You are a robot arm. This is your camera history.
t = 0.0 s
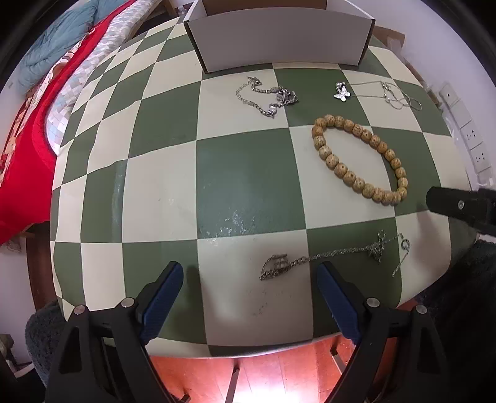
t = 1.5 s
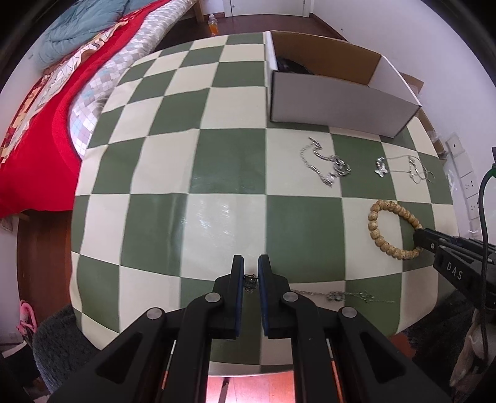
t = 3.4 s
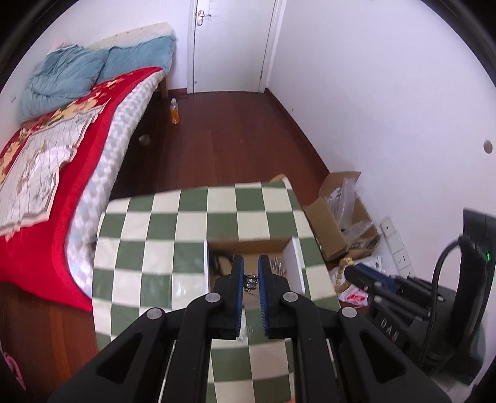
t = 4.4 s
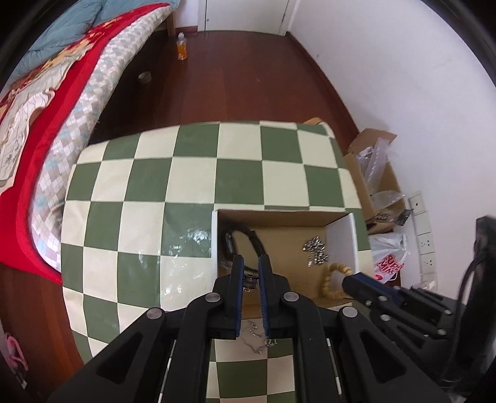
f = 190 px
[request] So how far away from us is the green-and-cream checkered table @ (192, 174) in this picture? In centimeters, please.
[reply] ~28.3 centimeters
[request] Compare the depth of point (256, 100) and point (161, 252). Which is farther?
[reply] Point (256, 100)
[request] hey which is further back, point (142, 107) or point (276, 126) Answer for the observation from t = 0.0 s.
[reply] Point (142, 107)
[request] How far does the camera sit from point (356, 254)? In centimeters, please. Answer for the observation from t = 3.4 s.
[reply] ~74.4 centimeters
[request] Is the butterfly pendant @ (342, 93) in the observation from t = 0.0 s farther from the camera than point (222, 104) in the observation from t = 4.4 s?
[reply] Nope
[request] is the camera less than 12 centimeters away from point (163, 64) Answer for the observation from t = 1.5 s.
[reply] Nope
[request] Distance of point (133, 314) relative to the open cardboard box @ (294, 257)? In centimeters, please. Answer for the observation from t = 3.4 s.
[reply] ~35.8 centimeters
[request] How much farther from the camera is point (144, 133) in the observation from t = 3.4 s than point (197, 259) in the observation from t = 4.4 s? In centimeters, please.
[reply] 105.2 centimeters
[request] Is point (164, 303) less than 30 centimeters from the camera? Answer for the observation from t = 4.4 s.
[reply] Yep
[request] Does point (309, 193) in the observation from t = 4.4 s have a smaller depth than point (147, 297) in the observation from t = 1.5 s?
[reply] Nope
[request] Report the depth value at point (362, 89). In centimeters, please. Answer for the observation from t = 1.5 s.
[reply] ~13.0 centimeters
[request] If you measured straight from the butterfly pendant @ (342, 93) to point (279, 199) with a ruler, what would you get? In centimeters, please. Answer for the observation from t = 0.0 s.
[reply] ~11.9 centimeters
